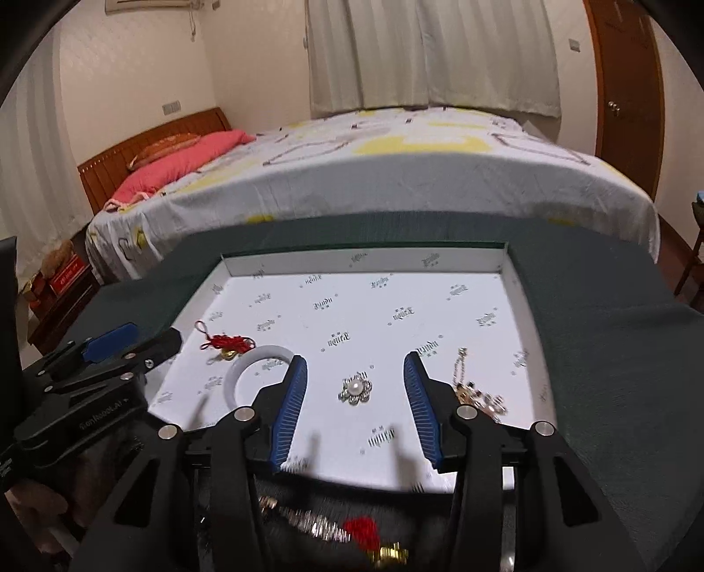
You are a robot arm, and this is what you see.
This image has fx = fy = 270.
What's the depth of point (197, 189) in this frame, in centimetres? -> Around 56.8 centimetres.
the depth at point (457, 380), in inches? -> Around 6.8 inches.
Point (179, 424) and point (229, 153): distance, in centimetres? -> Around 138.7 centimetres.
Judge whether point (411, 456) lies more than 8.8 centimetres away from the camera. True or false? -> True.
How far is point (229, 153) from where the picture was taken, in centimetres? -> Around 114.8 centimetres.
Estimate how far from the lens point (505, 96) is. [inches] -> Around 43.4 inches.
